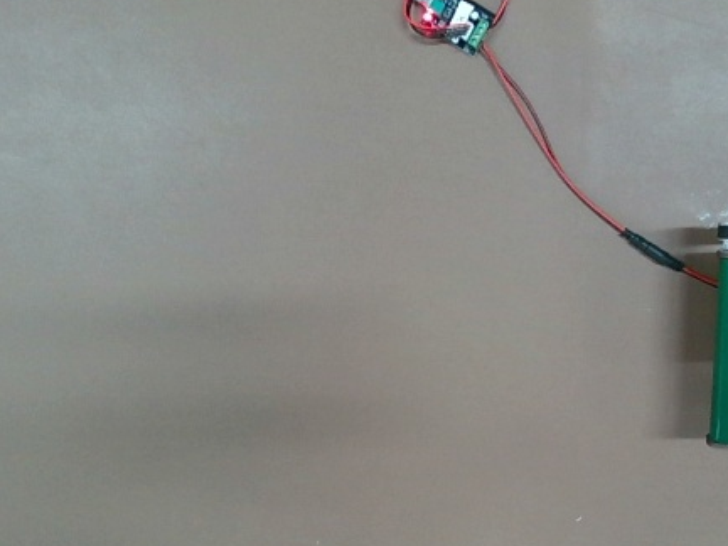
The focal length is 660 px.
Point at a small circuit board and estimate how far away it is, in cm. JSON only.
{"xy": [459, 12], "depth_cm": 50.4}
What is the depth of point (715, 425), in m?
0.52
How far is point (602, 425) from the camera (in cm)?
59.2
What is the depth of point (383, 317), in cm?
57.2
